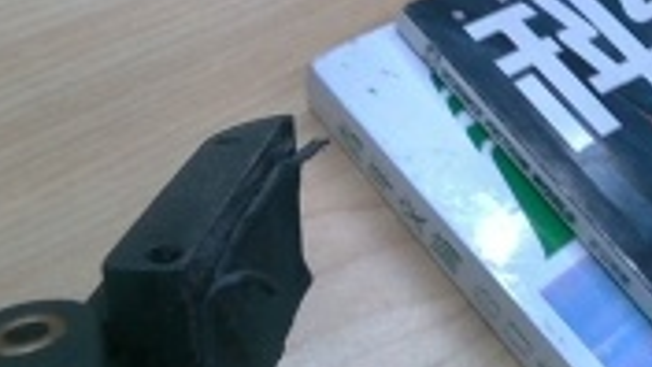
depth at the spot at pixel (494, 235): 16 cm
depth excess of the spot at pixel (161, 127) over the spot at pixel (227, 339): 11 cm
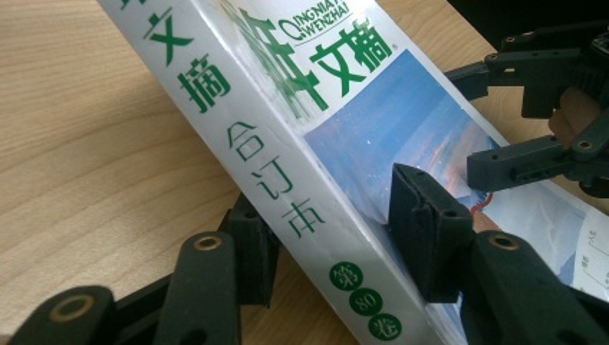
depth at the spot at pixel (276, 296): 11 cm
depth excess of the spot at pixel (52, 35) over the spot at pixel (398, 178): 3 cm
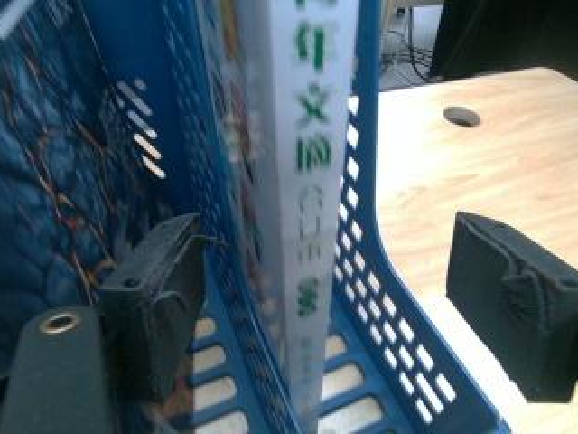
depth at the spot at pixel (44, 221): 12 cm
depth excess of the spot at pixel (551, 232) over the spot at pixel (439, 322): 8 cm
